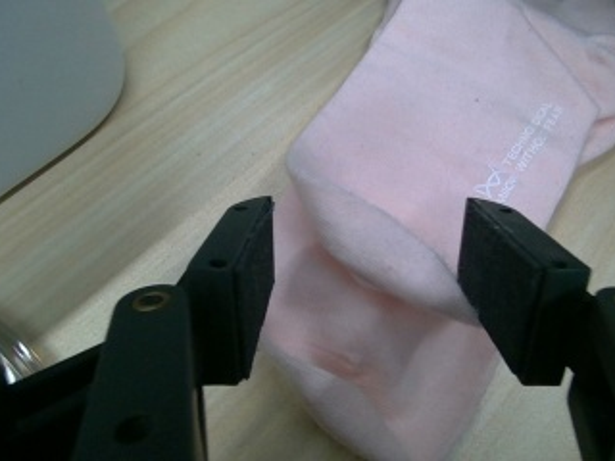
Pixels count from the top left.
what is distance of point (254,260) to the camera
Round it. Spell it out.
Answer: eight centimetres
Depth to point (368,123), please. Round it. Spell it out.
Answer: thirteen centimetres
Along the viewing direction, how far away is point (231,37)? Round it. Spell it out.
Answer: sixteen centimetres
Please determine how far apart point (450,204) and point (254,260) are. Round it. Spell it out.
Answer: seven centimetres
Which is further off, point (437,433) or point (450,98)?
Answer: point (450,98)
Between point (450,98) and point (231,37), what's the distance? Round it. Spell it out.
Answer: eight centimetres
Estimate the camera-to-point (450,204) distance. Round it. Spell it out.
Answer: twelve centimetres
